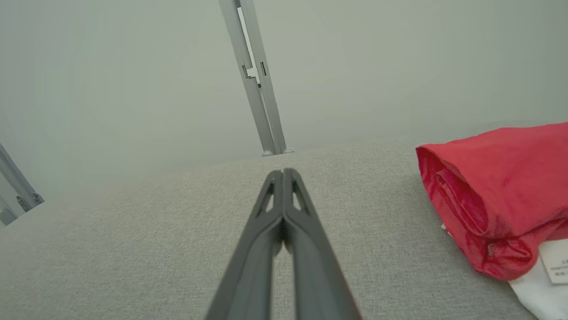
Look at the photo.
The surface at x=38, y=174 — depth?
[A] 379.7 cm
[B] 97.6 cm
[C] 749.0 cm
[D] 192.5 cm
B
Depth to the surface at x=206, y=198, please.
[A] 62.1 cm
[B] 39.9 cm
B
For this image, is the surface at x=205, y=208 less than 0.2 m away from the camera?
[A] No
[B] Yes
A
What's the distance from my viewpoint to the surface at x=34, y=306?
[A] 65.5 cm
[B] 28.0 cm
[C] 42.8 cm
B
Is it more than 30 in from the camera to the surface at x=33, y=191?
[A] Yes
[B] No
A
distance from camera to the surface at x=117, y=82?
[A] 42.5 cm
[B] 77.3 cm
B
